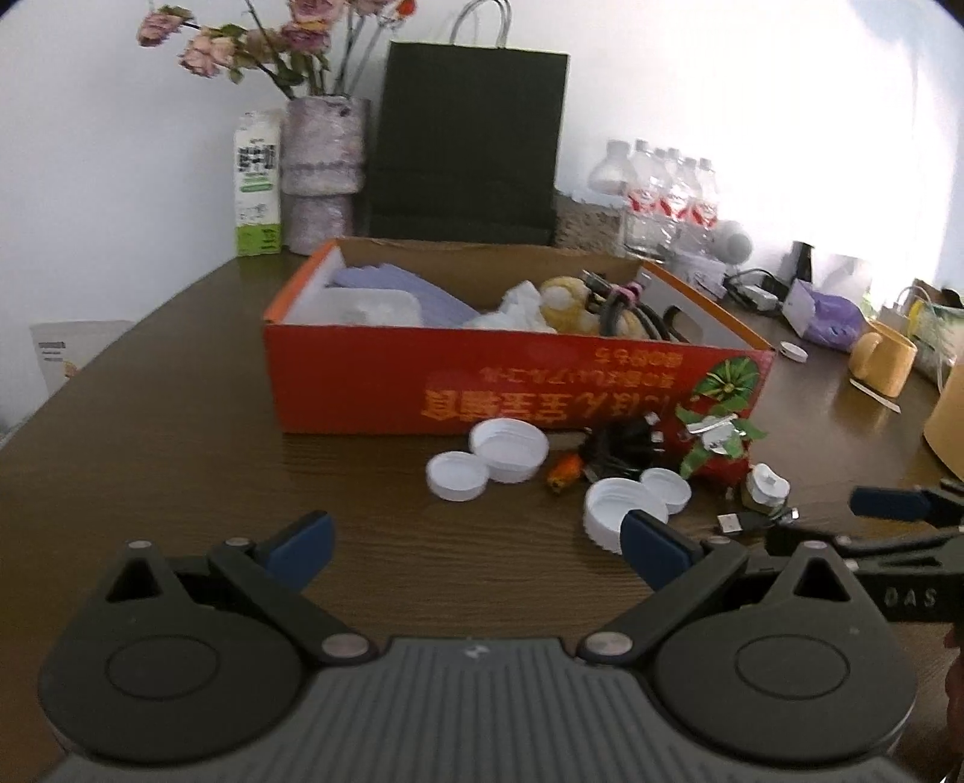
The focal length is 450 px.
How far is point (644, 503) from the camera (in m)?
0.22
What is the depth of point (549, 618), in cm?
17.0
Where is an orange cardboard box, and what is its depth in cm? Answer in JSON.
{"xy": [336, 379], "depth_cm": 23.3}
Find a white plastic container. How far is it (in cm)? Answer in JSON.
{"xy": [513, 450], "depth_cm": 24.3}
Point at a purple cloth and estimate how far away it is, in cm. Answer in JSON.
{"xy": [443, 311], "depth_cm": 36.7}
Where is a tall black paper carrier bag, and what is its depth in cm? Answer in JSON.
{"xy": [463, 164], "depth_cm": 55.3}
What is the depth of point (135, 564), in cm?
6.9
